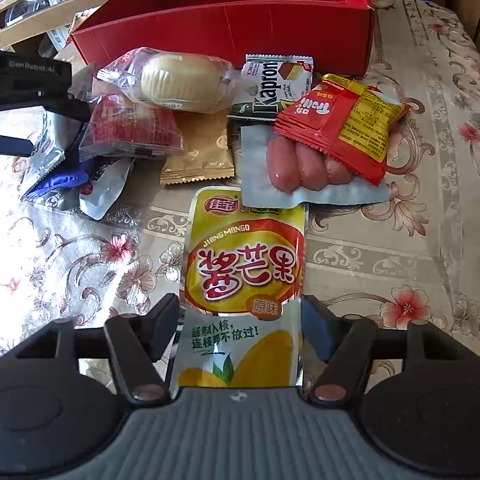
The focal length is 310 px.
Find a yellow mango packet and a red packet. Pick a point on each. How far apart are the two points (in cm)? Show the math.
Yellow mango packet: pixel (242, 268), depth ≈ 17.3 cm
Red packet: pixel (132, 129), depth ≈ 18.7 cm
Difference in the image plane ≈ 11.3 cm
Depth difference = 18.7 - 17.3 = 1.4 cm
Total distance = √(difference in the image plane² + depth difference²) = √(11.3² + 1.4²) = 11.4 cm
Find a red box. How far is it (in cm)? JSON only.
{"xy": [228, 28], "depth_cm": 21.9}
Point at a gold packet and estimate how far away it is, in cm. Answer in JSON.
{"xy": [198, 149], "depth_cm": 21.0}
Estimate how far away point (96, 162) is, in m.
0.204
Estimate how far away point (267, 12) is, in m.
0.198
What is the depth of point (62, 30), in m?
0.598
